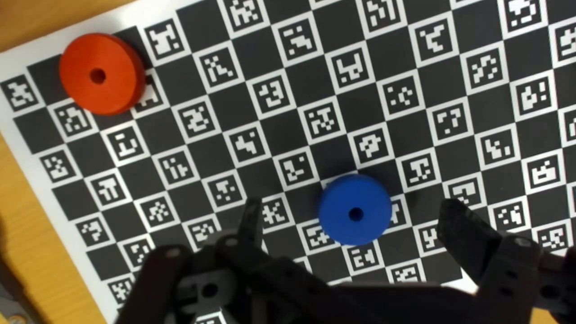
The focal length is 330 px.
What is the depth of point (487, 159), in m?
0.168
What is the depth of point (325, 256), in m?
0.186
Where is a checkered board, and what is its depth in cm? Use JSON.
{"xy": [194, 148], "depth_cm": 17.1}
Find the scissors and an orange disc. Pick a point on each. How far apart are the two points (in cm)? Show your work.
Scissors: pixel (10, 305), depth ~ 21.2 cm
Orange disc: pixel (103, 90), depth ~ 15.4 cm
Difference in the image plane ~ 15.6 cm
Depth difference = 21.2 - 15.4 = 5.8 cm
Straight-line distance = sqrt(difference in the image plane**2 + depth difference**2) = sqrt(15.6**2 + 5.8**2) = 16.6 cm
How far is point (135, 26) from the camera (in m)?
0.156
